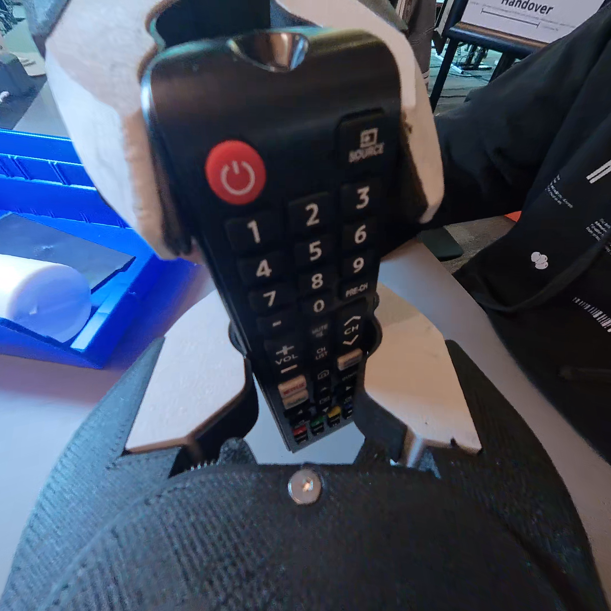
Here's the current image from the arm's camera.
- Report the depth value at the spot at (188, 284).
[A] 12.1 in
[B] 20.6 in
- [A] 12.1 in
- I want to know how far the spot at (188, 284) is from the spot at (161, 155).
[A] 103.2 in
[B] 11.3 in
[C] 49.3 in
[D] 23.6 in
- [B] 11.3 in
- Depth estimate for the spot at (364, 455), please.
[A] 0.6 in
[B] 0.9 in
[C] 2.3 in
[D] 1.4 in
- [C] 2.3 in
- Need depth of the spot at (161, 155) from the camera.
[A] 0.9 in
[B] 1.7 in
- [B] 1.7 in
- By how much does the camera's distance to the spot at (607, 185) exceed its distance to the spot at (250, 143)?
[A] 1.8 in
[B] 3.6 in
[C] 14.2 in
[D] 7.2 in
- [D] 7.2 in
- distance camera the spot at (86, 57)
[A] 2.0 in
[B] 6.3 in
[C] 3.6 in
[D] 1.2 in
- [A] 2.0 in
